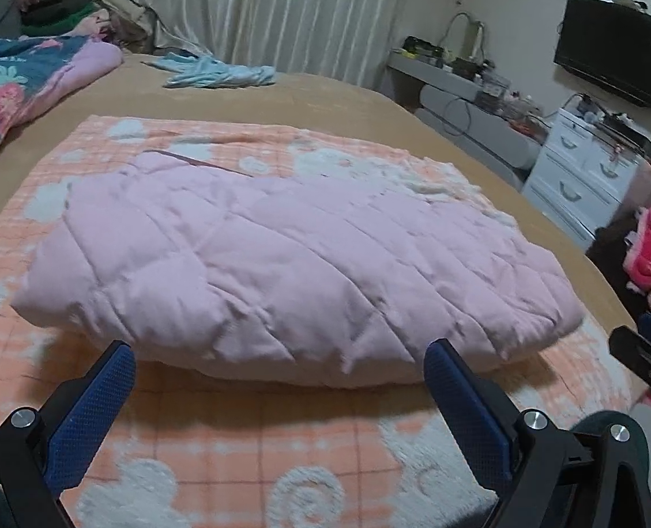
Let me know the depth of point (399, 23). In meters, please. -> 2.573m.
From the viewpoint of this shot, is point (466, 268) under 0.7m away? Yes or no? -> Yes.
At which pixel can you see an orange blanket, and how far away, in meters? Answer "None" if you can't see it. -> (220, 468), 0.227m
